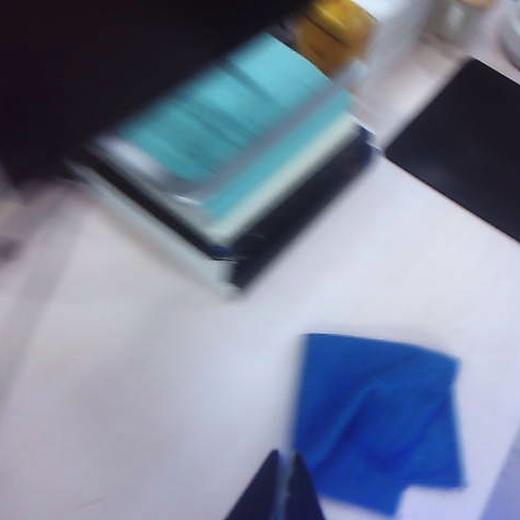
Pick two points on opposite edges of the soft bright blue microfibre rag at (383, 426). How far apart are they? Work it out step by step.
Physical span ≈ 16.8 cm
Endpoints: (295, 416), (458, 436)
Apparent span = √((458 - 295)² + (436 - 416)²) = 164 px
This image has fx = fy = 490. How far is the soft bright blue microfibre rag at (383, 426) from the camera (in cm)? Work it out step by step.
Distance from the camera = focal length × physical span / apparent span = 490 × 16.8 / 164 = 50.2 cm
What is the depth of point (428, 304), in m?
0.584
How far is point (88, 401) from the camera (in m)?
0.458
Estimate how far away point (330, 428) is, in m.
0.442
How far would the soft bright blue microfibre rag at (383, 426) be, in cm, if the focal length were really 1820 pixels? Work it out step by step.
Distance from the camera = focal length × physical span / apparent span = 1820 × 16.8 / 164 = 186.4 cm
